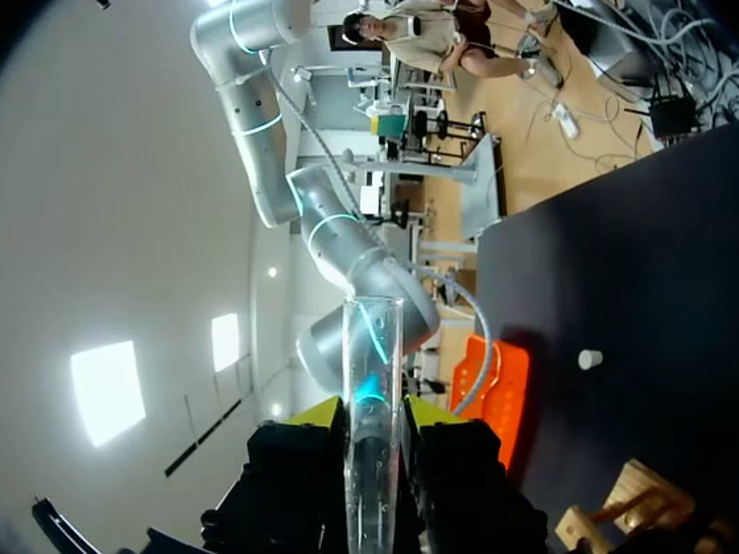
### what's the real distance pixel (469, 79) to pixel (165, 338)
385.8 centimeters or so.

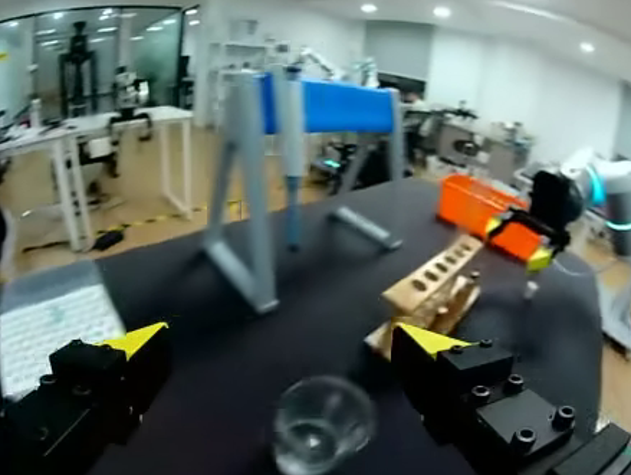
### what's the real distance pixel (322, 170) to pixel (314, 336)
302.5 centimeters or so.

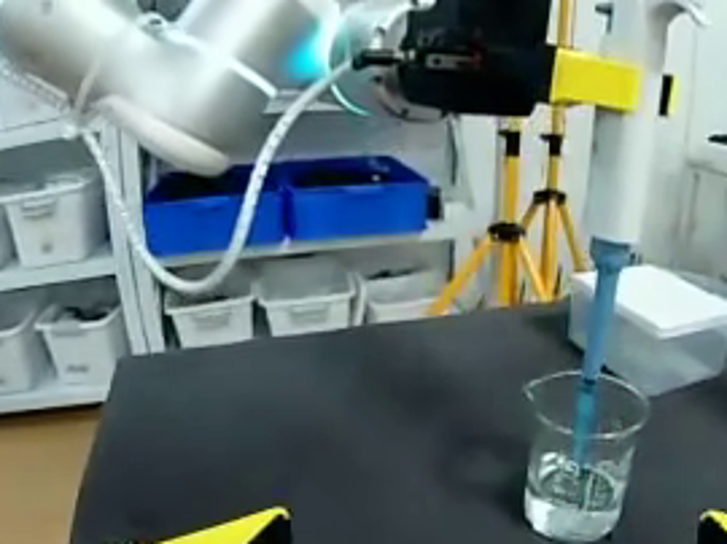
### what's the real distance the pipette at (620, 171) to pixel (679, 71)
266.4 centimeters or so.

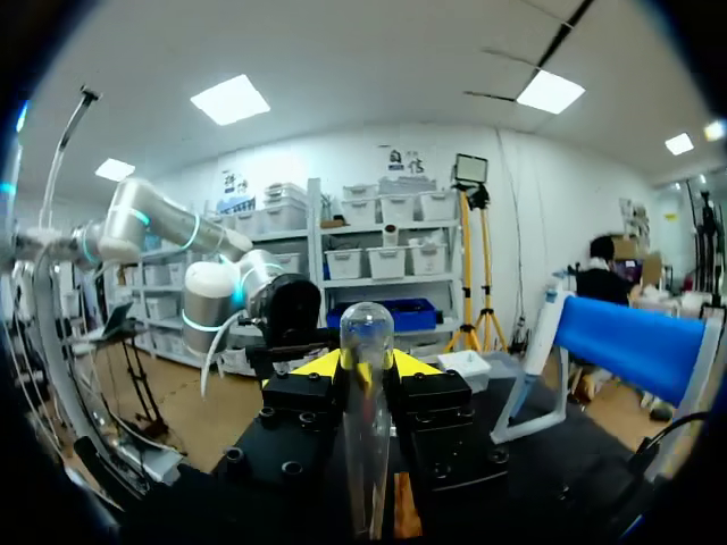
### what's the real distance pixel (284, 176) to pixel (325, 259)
121.7 centimeters or so.

